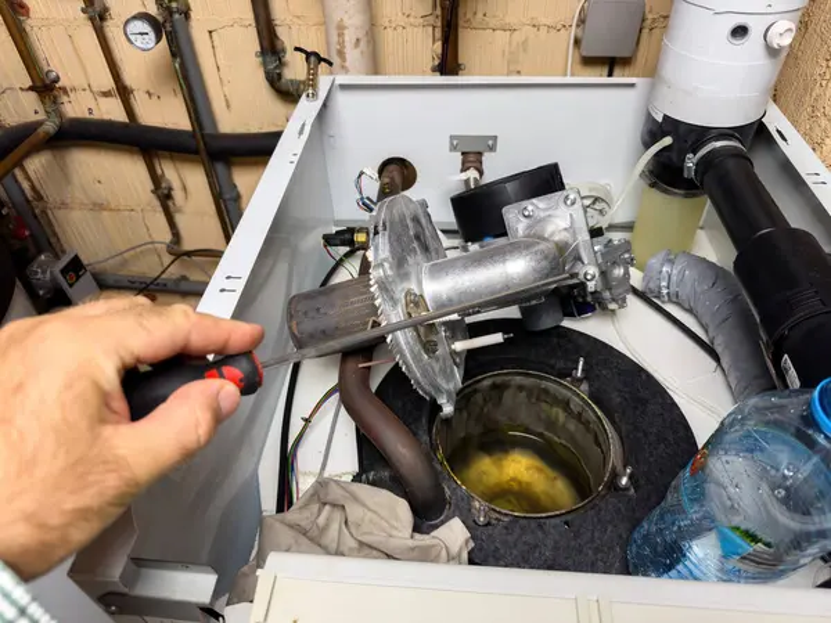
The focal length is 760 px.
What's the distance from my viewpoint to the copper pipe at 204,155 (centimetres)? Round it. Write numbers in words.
One hundred three centimetres.
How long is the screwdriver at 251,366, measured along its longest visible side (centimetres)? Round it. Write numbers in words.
Twenty-seven centimetres.
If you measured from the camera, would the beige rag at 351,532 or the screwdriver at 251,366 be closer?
The screwdriver.
